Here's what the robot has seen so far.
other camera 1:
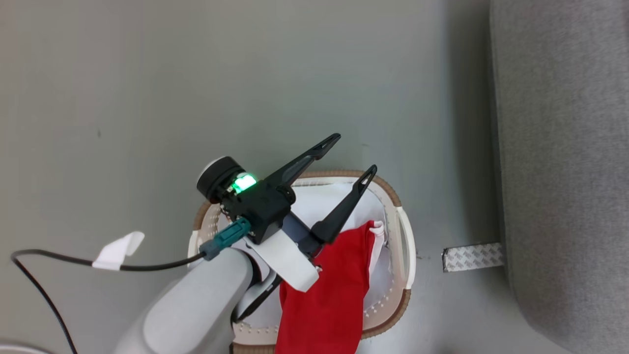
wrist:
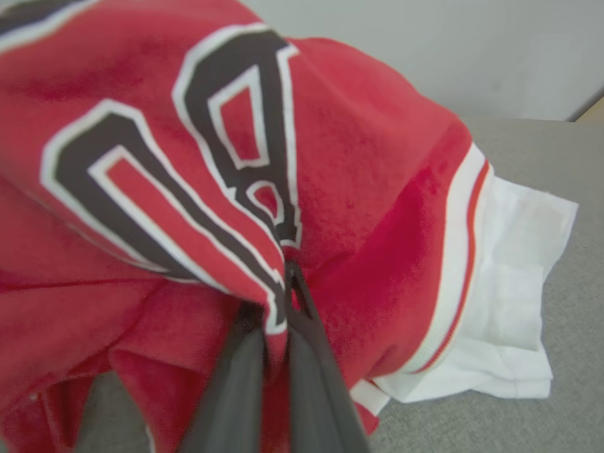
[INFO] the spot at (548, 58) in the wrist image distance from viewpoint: 56.1 centimeters
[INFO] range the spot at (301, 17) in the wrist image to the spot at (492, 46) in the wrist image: 32.1 centimeters
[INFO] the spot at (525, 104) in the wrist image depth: 63.7 centimeters
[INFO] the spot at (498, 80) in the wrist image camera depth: 57.3 centimeters
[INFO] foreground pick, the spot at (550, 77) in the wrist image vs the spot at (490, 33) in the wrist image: the spot at (490, 33) in the wrist image
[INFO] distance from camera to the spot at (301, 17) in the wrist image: 38.9 centimeters
